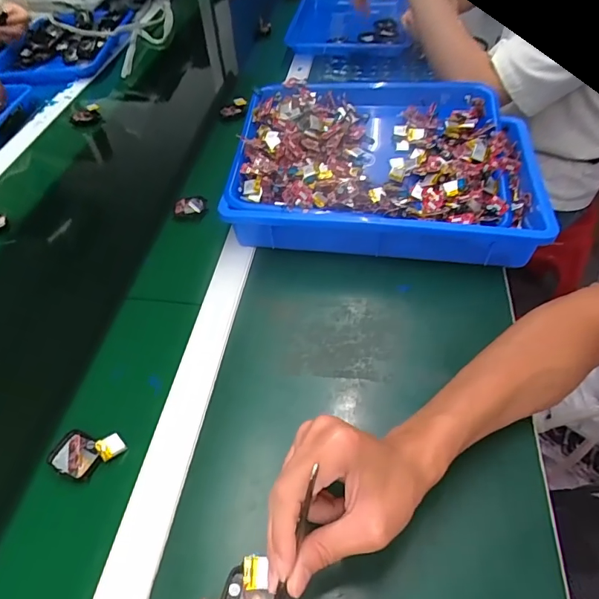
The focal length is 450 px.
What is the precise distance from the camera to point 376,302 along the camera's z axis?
19.67 inches

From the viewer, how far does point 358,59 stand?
85.9 cm

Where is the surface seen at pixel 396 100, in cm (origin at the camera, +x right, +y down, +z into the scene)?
(13.9, -28.6, 64.4)

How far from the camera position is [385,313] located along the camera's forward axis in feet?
1.59

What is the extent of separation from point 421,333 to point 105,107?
3.636 ft

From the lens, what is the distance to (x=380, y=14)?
3.208 ft

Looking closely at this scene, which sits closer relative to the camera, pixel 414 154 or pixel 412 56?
pixel 414 154

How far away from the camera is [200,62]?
205.4 centimetres

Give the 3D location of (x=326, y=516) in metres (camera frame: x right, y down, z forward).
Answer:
(0.019, 0.149, 0.307)

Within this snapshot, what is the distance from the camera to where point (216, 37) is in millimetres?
1560

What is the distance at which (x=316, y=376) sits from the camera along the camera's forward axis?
1.444 feet

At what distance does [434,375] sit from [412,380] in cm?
2.2

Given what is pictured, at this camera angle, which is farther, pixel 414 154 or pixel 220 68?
pixel 220 68

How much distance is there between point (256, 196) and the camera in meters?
0.54

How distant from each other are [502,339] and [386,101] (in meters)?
0.40

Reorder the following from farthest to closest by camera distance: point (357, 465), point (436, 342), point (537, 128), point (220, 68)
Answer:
1. point (220, 68)
2. point (537, 128)
3. point (436, 342)
4. point (357, 465)

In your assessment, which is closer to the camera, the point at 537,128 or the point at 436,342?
the point at 436,342

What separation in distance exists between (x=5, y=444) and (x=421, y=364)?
68.8 centimetres

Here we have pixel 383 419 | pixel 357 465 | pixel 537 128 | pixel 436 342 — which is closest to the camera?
pixel 357 465

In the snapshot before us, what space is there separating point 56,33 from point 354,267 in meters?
0.95

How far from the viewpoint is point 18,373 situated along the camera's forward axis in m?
0.73

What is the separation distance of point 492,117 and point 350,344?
35.8 cm

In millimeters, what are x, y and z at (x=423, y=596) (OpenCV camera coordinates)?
(89, 214, 323)
